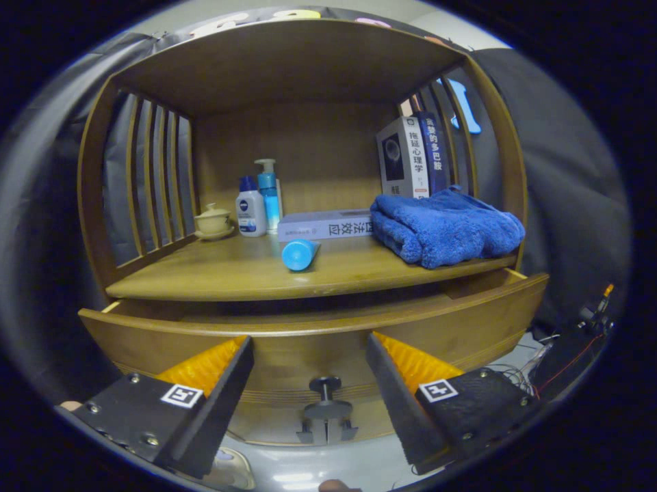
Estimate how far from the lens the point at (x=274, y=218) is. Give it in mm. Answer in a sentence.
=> The z-distance from the camera to the point at (x=274, y=218) is 451 millimeters.
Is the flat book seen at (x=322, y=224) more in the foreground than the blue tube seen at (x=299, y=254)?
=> no
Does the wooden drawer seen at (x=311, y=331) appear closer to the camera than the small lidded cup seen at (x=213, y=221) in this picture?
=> yes
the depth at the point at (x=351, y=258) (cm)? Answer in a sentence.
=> The camera is separated from the point at (x=351, y=258) by 26.0 centimeters.
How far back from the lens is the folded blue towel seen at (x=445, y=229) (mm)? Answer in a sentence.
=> Relative to the camera, the folded blue towel seen at (x=445, y=229) sits at a depth of 198 millimeters.
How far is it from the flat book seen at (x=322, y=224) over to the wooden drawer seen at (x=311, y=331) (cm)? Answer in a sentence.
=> The straight-line distance between the flat book seen at (x=322, y=224) and the wooden drawer seen at (x=311, y=331) is 25.4 centimeters.
